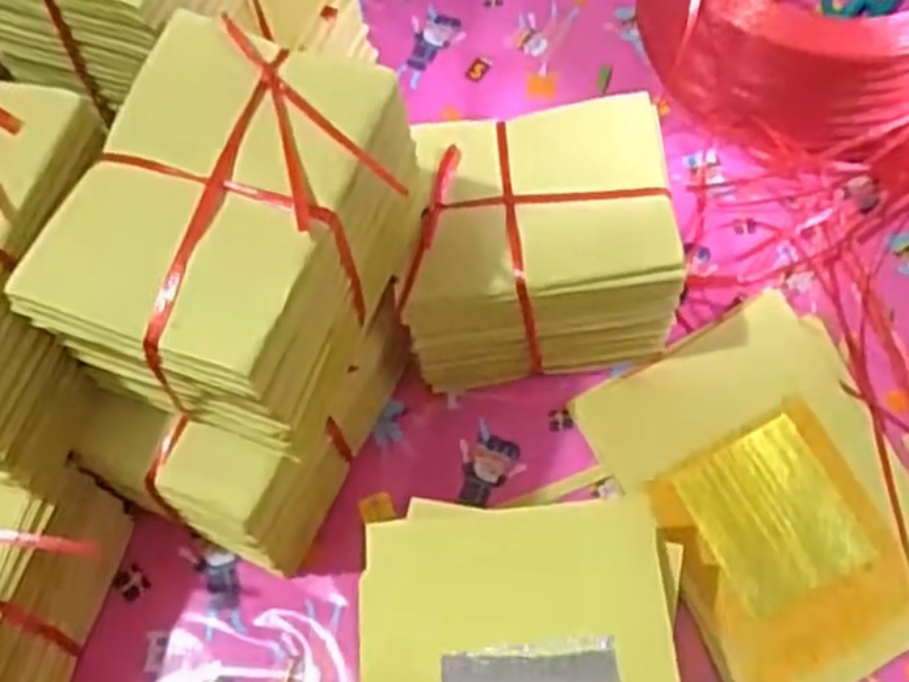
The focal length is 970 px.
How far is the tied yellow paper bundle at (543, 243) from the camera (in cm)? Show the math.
Endpoints: (552, 107), (552, 373)
True size: about 16.9 cm
Size in pixels = 373 - 107 = 266 px
Depth = focal length * true size / size in pixels = 970 * 16.9 / 266 = 61.6 cm
